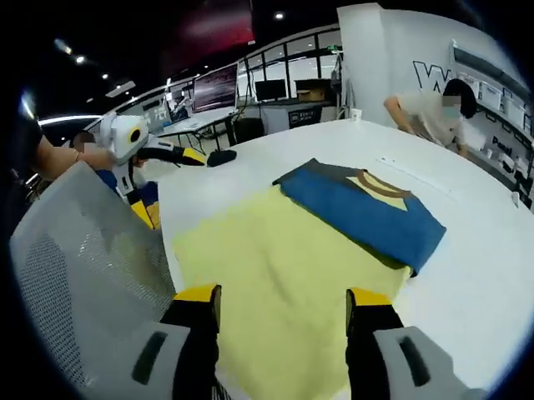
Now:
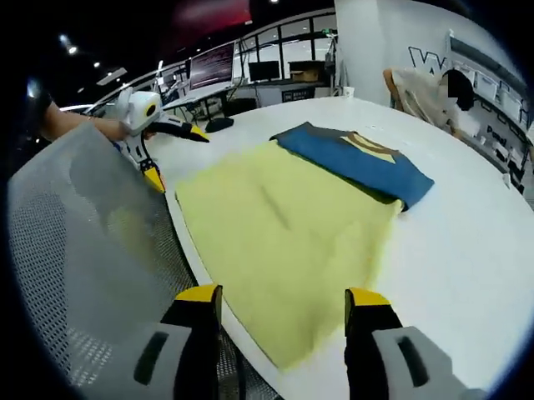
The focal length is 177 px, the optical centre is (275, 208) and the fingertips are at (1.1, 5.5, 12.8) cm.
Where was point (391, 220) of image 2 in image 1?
[399, 291]
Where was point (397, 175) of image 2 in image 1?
[408, 227]
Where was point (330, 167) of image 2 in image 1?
[337, 225]
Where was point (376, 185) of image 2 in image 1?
[385, 246]
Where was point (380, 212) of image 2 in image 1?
[388, 280]
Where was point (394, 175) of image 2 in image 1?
[405, 228]
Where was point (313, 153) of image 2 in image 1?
[318, 204]
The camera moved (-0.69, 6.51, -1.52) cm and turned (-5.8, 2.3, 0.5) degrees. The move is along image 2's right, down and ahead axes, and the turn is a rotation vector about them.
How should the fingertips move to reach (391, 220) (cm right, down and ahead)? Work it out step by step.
In image 1: (399, 291)
Lens distortion: too large to triangulate
Depth by eye ≈ 18.0 cm
Right of the camera ≈ 14.1 cm
Down from the camera ≈ 1.4 cm
From the fingertips = (right, down, depth) − fingertips = (14.1, 1.4, 18.0) − (1.1, 5.5, 12.8) = (13.0, -4.1, 5.2) cm
Between the fingers? no
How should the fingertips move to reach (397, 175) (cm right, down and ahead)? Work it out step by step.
In image 1: (408, 227)
Lens distortion: too large to triangulate
Depth by eye ≈ 24.9 cm
Right of the camera ≈ 21.2 cm
Down from the camera ≈ -5.8 cm
From the fingertips = (right, down, depth) − fingertips = (21.2, -5.8, 24.9) − (1.1, 5.5, 12.8) = (20.1, -11.3, 12.1) cm
Between the fingers? no
